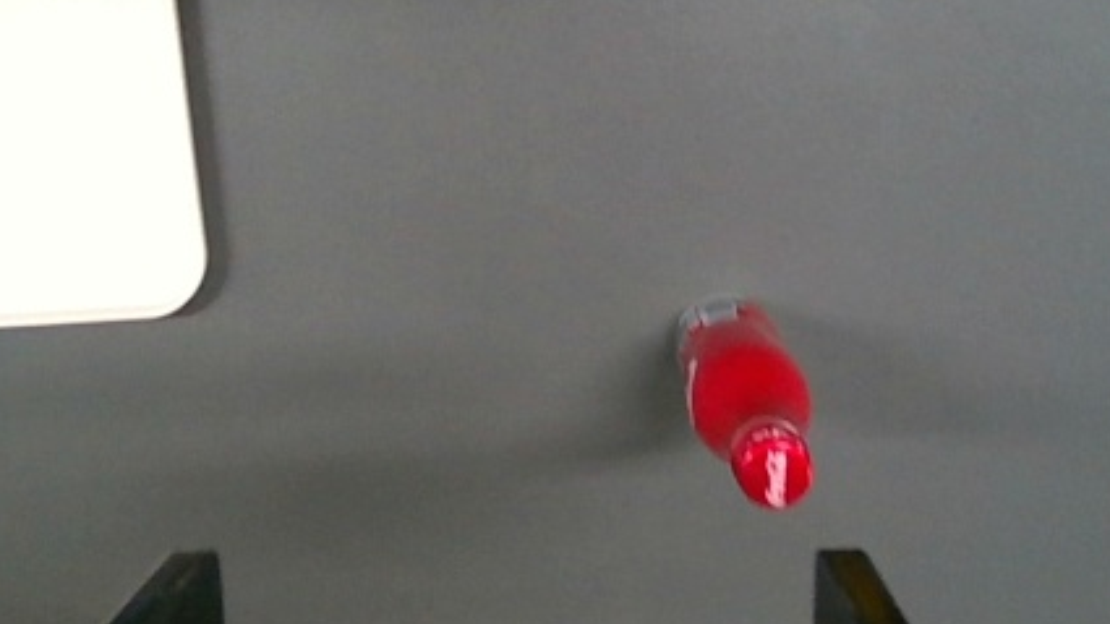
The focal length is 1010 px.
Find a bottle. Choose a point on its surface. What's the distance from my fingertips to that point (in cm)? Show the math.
Where the fingertips would meet: pixel (508, 568), depth ≈ 15.5 cm
Bottle: pixel (748, 390), depth ≈ 40.8 cm
Forward = object depth - fingertip depth = 40.8 - 15.5 = 25.3 cm
Right of the fingertips ≈ 8.1 cm
Down from the fingertips ≈ 1.4 cm
Straight-line distance = √(forward² + right² + down²) = √(25.3² + 8.1² + 1.4²) = 26.6 cm
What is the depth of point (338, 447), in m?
0.55
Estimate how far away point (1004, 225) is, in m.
0.52
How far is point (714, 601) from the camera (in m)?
0.56
